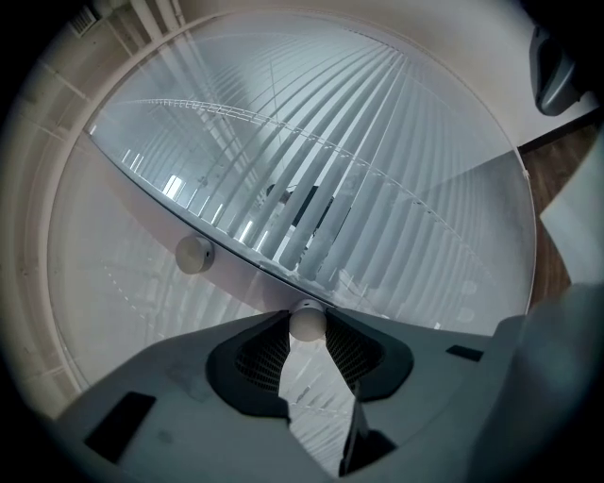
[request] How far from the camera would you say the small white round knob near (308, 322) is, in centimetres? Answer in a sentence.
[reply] The estimated depth of the small white round knob near (308, 322) from the camera is 10.7cm.
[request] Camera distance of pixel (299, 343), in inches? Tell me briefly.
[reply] Pixel (299, 343) is at a depth of 4.6in.
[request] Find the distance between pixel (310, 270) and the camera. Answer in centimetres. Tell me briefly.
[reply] Pixel (310, 270) is at a depth of 13.1cm.
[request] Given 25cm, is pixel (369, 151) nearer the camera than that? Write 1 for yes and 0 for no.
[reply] 1
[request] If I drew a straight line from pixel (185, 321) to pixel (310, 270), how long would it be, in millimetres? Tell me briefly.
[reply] Pixel (185, 321) and pixel (310, 270) sit about 144mm from each other.
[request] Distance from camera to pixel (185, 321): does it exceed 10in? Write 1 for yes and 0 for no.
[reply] 0
